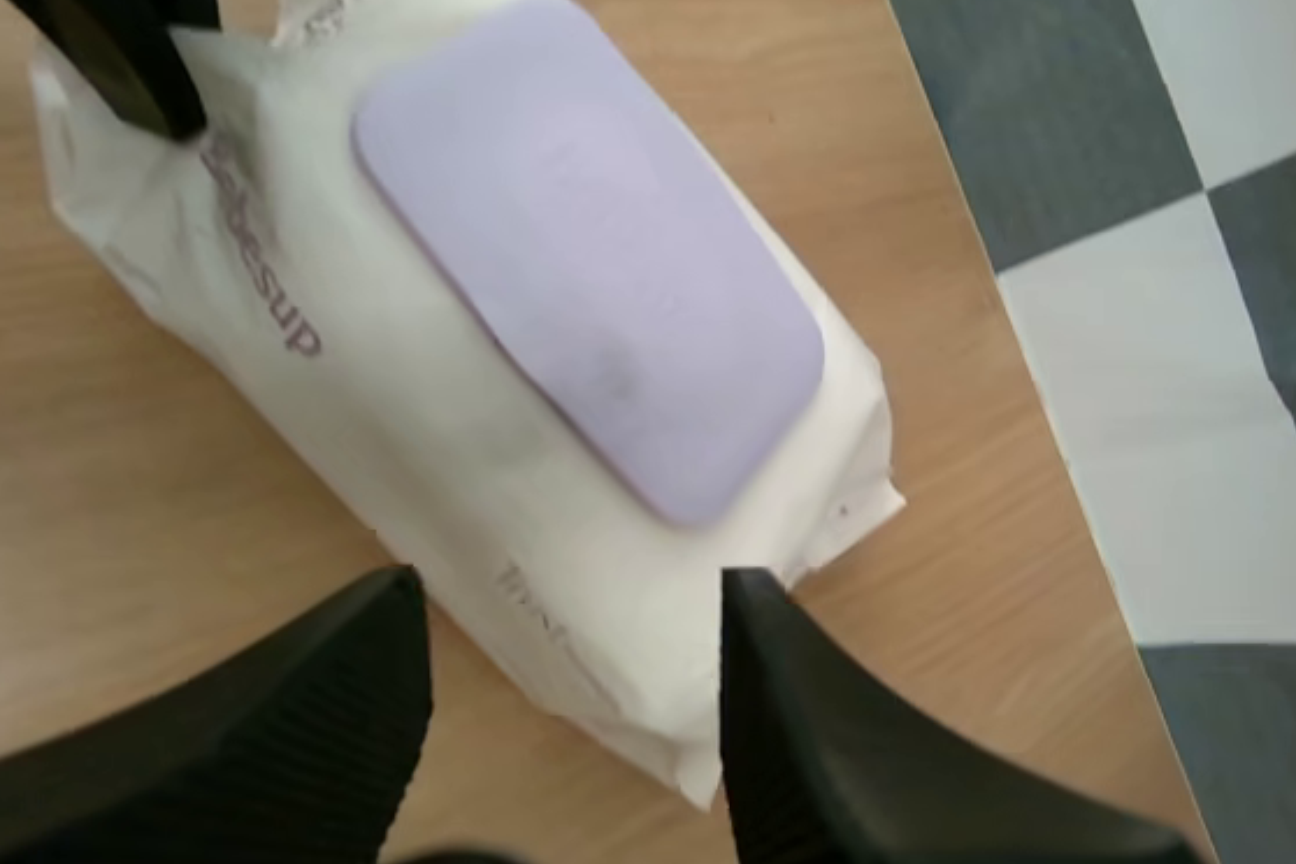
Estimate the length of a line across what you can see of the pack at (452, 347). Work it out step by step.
True span ≈ 11.5 cm
Edges: (323, 476), (681, 121)
Span in pixels = √((681 - 323)² + (476 - 121)²) = 504 px
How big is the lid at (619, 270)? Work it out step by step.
True span ≈ 11.2 cm
Edges: (439, 48), (768, 454)
Span in pixels = √((768 - 439)² + (454 - 48)²) = 523 px
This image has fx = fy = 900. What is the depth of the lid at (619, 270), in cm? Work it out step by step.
Depth = focal length · true span / span in pixels = 900 · 11.2 / 523 = 19.3 cm
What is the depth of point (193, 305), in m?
0.188
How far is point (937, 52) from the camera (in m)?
0.370
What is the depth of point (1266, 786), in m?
0.318
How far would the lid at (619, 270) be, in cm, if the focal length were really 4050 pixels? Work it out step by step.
Depth = focal length · true span / span in pixels = 4050 · 11.2 / 523 = 86.7 cm
